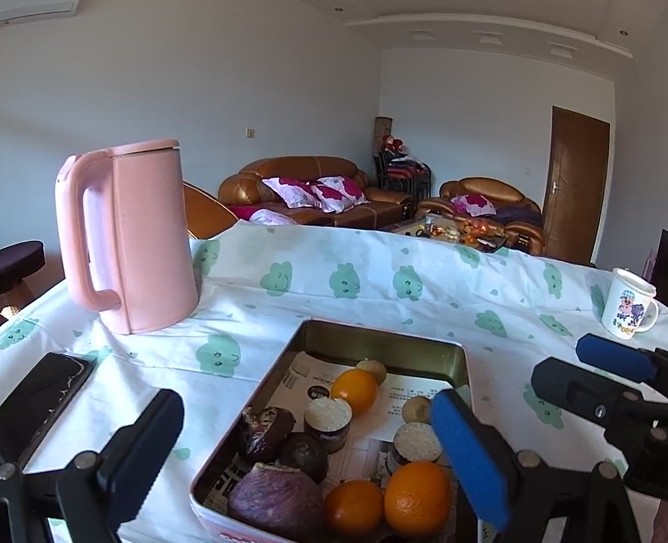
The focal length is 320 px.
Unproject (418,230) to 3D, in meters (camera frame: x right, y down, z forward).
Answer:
(0.596, -0.296, 2.194)

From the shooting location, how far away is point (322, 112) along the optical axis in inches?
139.15

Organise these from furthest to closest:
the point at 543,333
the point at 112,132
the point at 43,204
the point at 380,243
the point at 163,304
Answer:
the point at 112,132, the point at 43,204, the point at 380,243, the point at 543,333, the point at 163,304

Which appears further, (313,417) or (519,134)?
(519,134)

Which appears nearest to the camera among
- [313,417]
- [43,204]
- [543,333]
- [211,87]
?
[313,417]

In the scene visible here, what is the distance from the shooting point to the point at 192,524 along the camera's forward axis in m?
0.132

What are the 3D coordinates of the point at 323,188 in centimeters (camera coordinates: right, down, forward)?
(-9.3, -78.7, 295.6)

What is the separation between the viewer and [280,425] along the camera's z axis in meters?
0.171

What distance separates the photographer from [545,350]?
339 mm

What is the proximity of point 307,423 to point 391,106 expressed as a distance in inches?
200.81

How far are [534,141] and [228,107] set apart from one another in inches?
148.82

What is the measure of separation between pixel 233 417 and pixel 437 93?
4926 mm

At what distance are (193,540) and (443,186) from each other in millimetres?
4409

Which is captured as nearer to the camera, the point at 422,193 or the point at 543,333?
the point at 543,333

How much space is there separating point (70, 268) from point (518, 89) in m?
4.920

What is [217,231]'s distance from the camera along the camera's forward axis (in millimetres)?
1194

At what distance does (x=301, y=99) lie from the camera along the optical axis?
10.486 feet

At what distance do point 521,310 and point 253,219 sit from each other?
130.7cm

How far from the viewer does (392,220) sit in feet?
10.874

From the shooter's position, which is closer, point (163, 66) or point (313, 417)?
point (313, 417)

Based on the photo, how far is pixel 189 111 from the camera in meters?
2.199

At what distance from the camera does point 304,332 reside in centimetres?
28.6

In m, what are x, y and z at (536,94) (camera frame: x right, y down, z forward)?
(2.793, -2.479, 3.244)
